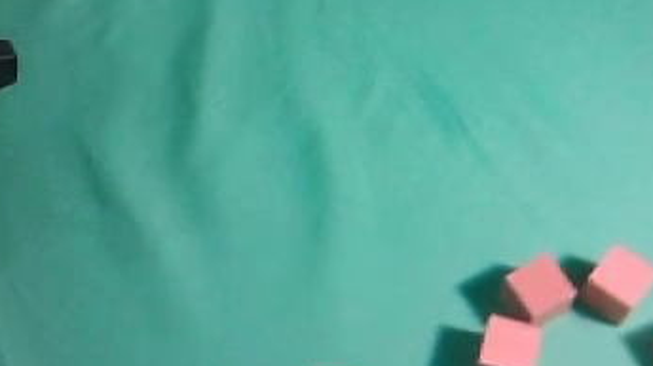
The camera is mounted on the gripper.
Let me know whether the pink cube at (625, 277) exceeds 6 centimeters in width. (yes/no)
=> No.
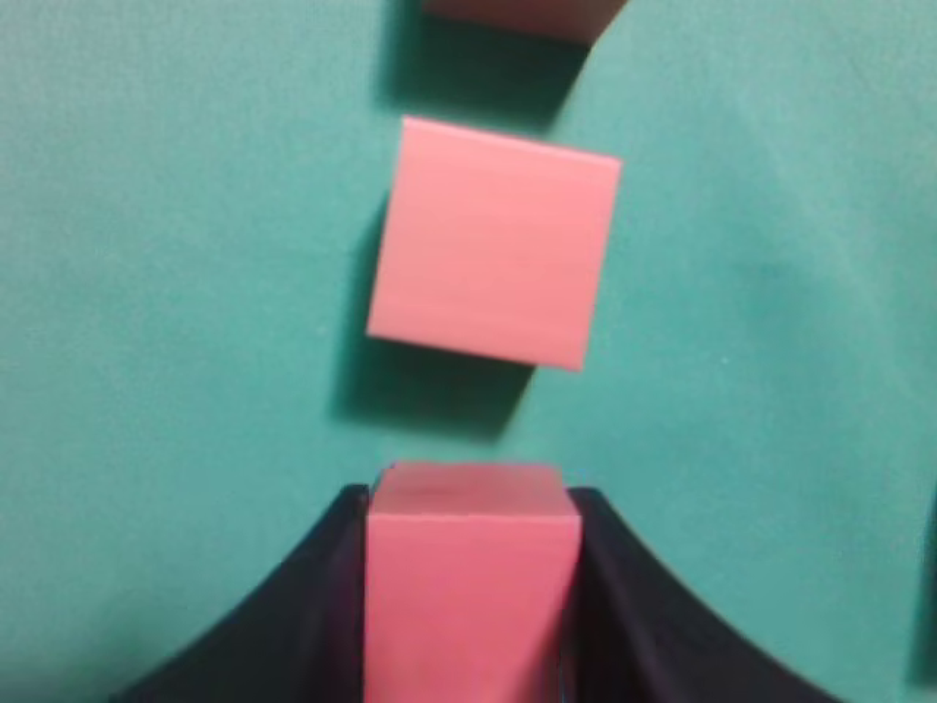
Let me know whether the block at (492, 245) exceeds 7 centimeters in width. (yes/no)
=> No.
